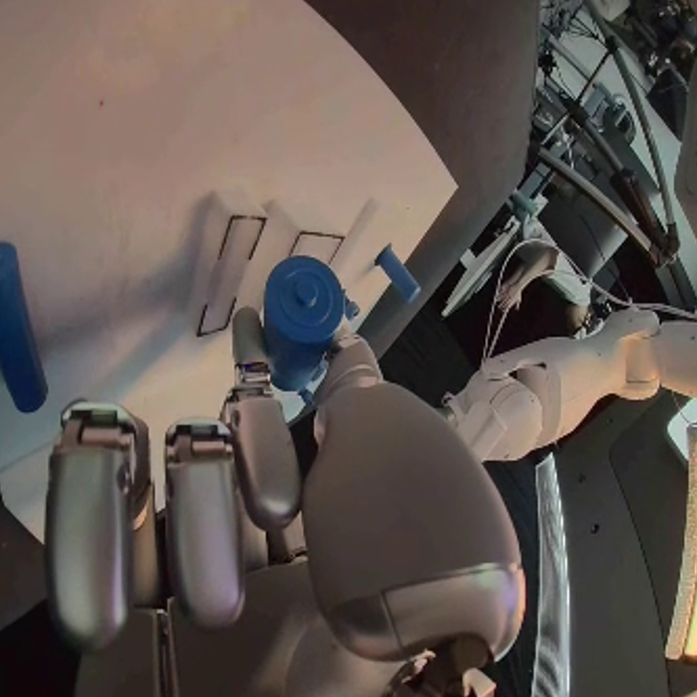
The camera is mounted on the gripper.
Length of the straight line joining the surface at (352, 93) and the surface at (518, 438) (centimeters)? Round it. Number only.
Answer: 33
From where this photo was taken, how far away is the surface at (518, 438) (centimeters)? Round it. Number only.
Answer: 31
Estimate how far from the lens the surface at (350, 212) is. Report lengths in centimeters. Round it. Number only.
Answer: 18
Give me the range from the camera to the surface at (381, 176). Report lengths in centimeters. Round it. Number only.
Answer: 18
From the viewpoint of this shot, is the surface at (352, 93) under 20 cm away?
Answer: Yes
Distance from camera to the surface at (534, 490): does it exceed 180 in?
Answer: No
